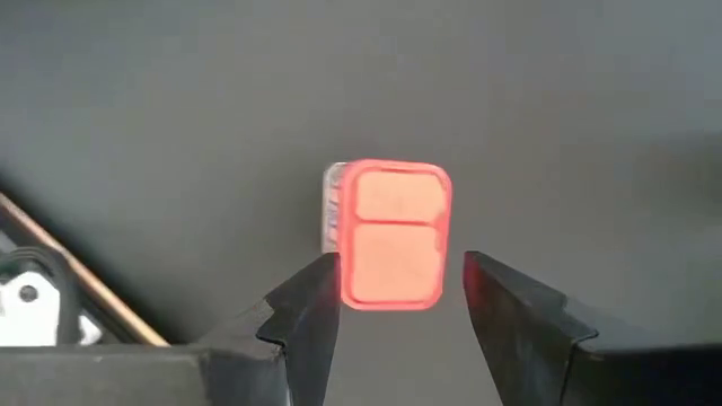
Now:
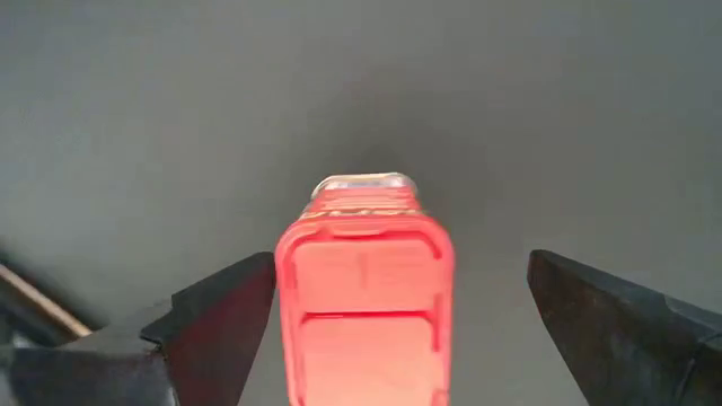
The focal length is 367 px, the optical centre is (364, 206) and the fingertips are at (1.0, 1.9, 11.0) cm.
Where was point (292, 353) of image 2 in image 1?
[346, 248]
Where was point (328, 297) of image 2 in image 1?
[374, 209]
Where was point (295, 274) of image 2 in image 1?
[356, 193]
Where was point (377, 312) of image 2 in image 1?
[403, 221]
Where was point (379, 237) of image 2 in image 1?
[410, 172]
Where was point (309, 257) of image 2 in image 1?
[366, 181]
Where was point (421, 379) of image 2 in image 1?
[428, 268]
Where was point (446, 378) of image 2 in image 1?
[442, 270]
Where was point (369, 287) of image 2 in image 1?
[400, 203]
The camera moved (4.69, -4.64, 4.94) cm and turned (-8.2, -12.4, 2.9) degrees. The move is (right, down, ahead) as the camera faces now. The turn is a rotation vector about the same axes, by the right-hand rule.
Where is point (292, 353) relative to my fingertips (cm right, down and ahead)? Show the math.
Match in image 1: (346, 248)
Lens distortion: small
With the camera's turn undone = (346, 248) rotated by (8.2, 12.4, -2.9) degrees = (427, 194)
Parallax in y = 194 - 353 = -159 px
Pixels from centre = 194 - 206 = -12 px
Depth = (focal length × move down - pixels from centre × move ahead) / parallax = (367 × (-4.64) - (-12) × 4.94) / (-159) = (-1702.88 - (-59.28)) / (-159) = -1643.6 / (-159) = 10.3 cm
Right of the camera = (x - centre x) × depth / focal length = (292 - 364) × 10.3 / 367 = -2.0 cm
Down from the camera = (y - centre y) × depth / focal length = (353 - 206) × 10.3 / 367 = 4.1 cm
Offset = (right, down, depth) - fingertips = (-2.0, 4.1, 10.3) - (1.0, 1.9, 11.0) = (-3.0, 2.2, -0.7) cm
Between the fingers? no
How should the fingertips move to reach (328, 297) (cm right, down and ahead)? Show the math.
Match in image 1: (374, 209)
Lens distortion: small
With the camera's turn undone = (374, 209) rotated by (8.2, 12.4, -2.9) degrees = (455, 153)
Parallax in y = 153 - 297 = -144 px
Pixels from centre = 153 - 206 = -53 px
Depth = (focal length × move down - pixels from centre × move ahead) / parallax = (367 × (-4.64) - (-53) × 4.94) / (-144) = (-1702.88 - (-261.82)) / (-144) = -1441.06 / (-144) = 10.0 cm
Right of the camera = (x - centre x) × depth / focal length = (328 - 364) × 10.0 / 367 = -1.0 cm
Down from the camera = (y - centre y) × depth / focal length = (297 - 206) × 10.0 / 367 = 2.5 cm
Offset = (right, down, depth) - fingertips = (-1.0, 2.5, 10.0) - (1.0, 1.9, 11.0) = (-2.0, 0.6, -1.0) cm
Between the fingers? yes
